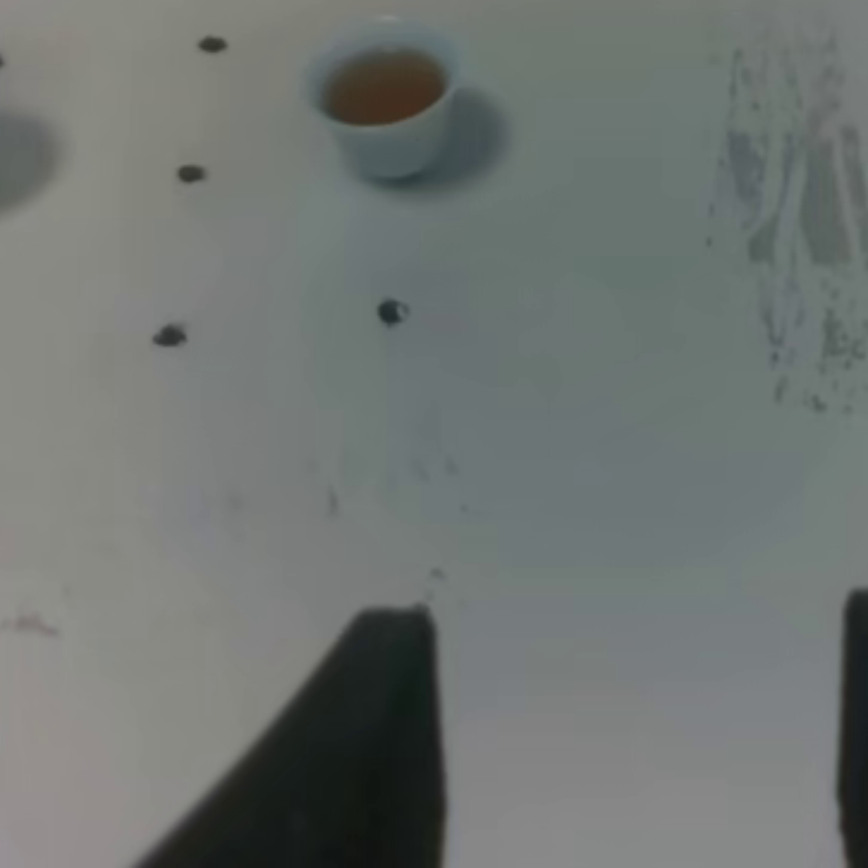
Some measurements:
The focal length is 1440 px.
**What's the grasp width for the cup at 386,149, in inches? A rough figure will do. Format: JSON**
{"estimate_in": 2}

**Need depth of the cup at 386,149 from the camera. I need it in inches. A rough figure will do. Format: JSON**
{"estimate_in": 19}

